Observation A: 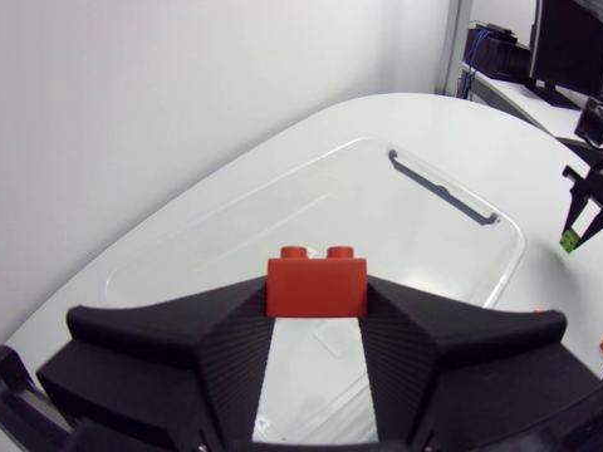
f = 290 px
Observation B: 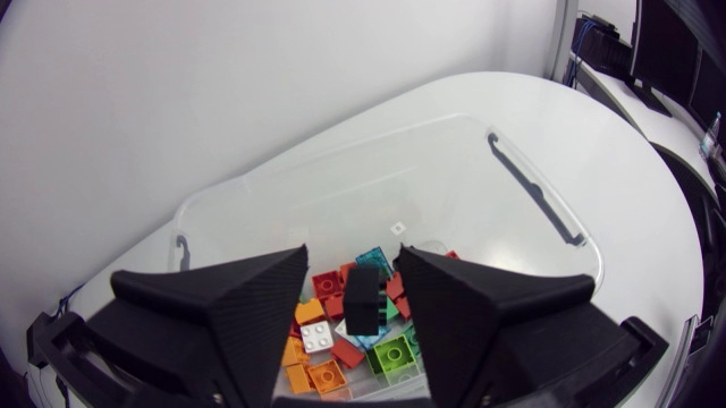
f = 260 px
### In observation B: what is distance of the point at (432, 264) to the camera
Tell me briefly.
Looks like 74mm.

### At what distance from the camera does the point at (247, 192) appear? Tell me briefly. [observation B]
Looks like 193mm.

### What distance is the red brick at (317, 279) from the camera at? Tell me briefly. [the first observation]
I'd say 90mm.

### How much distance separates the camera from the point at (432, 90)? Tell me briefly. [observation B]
579mm, roughly.

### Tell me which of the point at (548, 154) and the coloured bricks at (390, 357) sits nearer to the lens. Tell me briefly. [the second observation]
That's the coloured bricks at (390, 357).

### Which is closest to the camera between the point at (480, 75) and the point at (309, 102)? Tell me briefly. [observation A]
I'd say the point at (309, 102).

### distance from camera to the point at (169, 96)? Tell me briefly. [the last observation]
312mm from the camera.

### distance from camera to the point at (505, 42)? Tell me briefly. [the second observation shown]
The camera is 729mm from the point at (505, 42).

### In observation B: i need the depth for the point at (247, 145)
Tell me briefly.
Somewhere near 451mm.

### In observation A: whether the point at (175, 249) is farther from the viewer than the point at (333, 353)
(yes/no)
yes

